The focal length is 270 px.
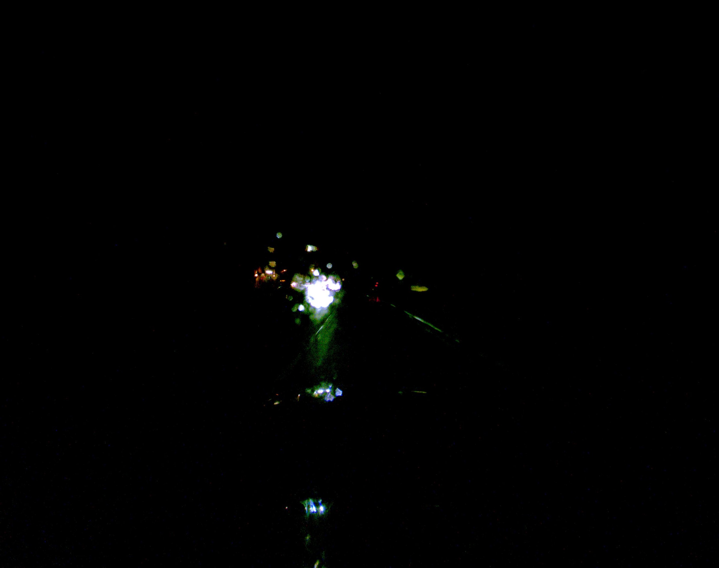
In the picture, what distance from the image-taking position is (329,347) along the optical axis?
6.96 m

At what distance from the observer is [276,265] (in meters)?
69.1

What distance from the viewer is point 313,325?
10252 mm

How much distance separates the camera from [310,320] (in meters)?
11.4

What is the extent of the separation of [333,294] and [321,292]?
1684 cm

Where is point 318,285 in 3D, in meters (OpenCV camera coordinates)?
(-10.28, 0.67, 60.46)

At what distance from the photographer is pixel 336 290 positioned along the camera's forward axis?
253 feet

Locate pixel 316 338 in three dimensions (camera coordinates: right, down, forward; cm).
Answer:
(-137, 158, 774)

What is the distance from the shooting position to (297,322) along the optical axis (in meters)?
11.2

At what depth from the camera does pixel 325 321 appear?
37.4 feet

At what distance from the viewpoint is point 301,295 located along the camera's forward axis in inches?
1284

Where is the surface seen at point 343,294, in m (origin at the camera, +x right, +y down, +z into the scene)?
(-5.97, 3.47, 77.39)

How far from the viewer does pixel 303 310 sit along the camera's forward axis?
1677 centimetres

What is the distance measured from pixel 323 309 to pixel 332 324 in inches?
274
